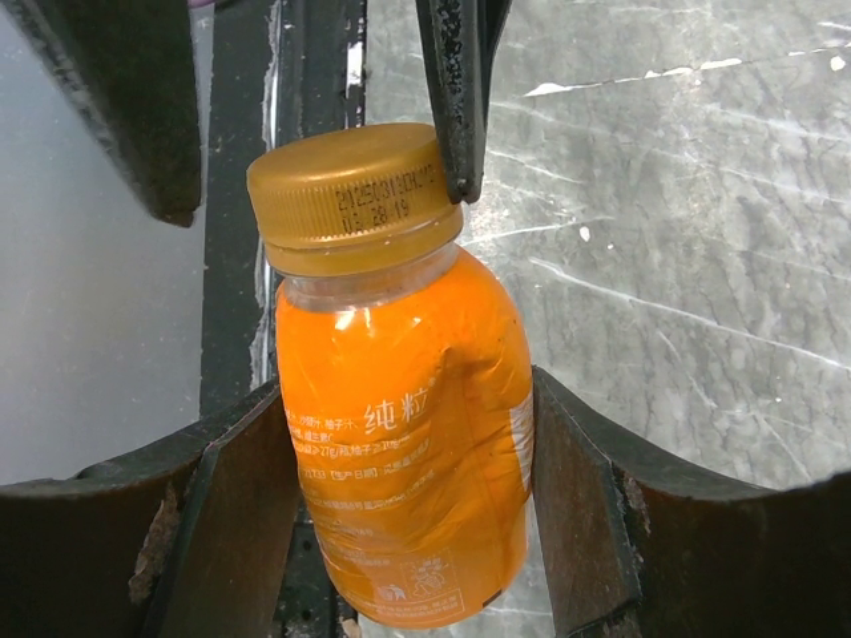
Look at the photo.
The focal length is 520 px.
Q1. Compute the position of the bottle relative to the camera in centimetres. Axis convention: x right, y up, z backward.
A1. (-0.5, -0.9, -9.4)

